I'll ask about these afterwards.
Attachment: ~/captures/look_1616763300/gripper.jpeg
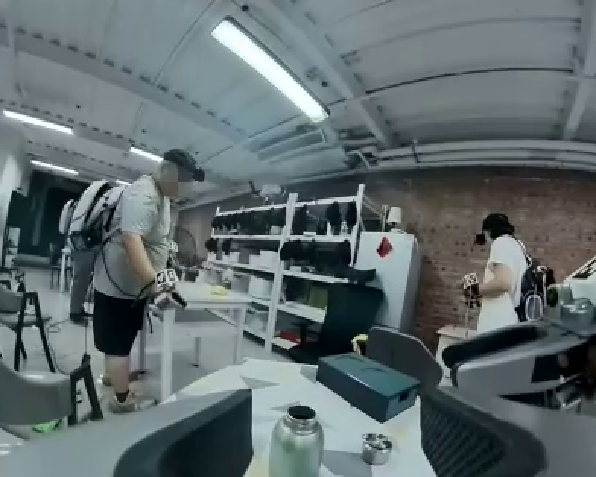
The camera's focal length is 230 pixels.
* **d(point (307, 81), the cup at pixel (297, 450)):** 2.7 metres
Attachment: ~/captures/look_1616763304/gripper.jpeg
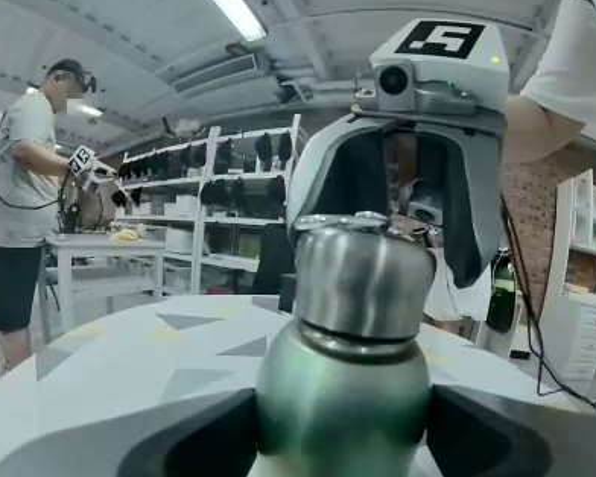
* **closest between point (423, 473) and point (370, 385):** point (370, 385)
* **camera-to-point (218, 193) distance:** 2.3 metres
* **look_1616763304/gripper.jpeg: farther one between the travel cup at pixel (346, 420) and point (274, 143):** point (274, 143)
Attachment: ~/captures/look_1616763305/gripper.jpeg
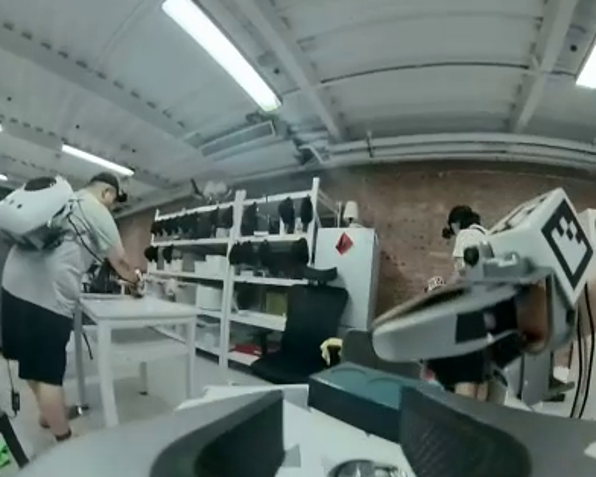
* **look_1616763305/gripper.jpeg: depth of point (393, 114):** 2.3 metres
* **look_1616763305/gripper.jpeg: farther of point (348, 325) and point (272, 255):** point (272, 255)
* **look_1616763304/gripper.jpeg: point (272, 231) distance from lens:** 1.9 metres
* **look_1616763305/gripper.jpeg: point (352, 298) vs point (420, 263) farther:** point (420, 263)
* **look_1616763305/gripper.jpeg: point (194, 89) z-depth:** 2.3 metres
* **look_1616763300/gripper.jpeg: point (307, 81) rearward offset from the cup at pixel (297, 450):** 2.0 metres
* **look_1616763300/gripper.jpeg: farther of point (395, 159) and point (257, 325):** point (257, 325)
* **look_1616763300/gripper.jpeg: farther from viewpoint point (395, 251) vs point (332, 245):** point (332, 245)
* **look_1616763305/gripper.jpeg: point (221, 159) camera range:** 3.2 metres
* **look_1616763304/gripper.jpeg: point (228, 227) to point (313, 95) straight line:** 1.8 metres
